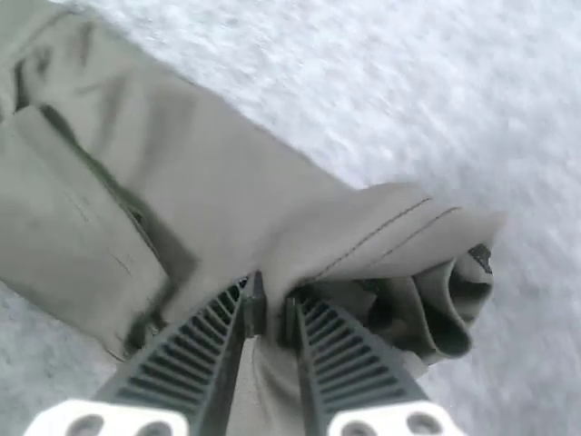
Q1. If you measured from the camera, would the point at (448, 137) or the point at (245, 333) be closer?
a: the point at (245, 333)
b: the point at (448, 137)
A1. a

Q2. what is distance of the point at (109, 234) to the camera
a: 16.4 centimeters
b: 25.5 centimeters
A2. a

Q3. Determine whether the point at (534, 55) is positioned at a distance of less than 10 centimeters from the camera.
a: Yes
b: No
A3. b

